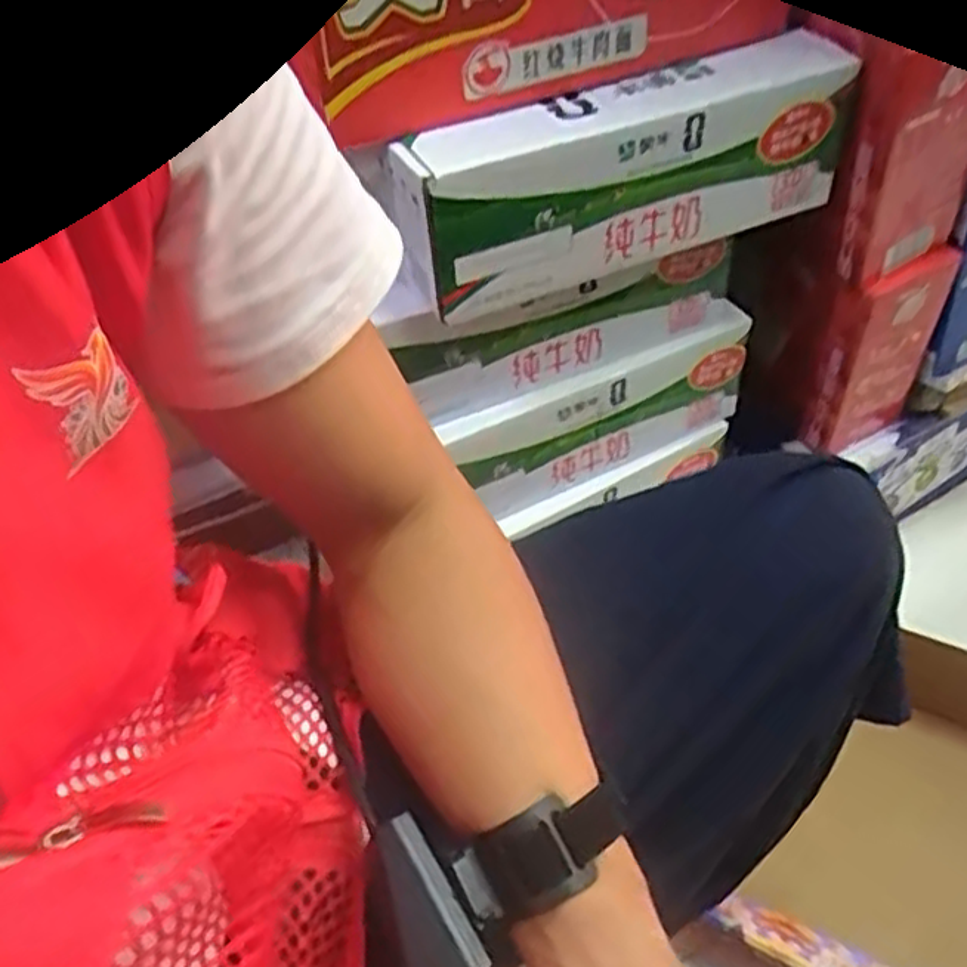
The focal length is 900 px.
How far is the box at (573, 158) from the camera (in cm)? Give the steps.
Opposite edges: (374, 196), (859, 64)
Real size ≈ 36.4 cm
Apparent size = √((859 − 374)² + (196 − 64)²) = 503 px
Distance from the camera = focal length × real size / apparent size = 900 × 36.4 / 503 = 65.1 cm
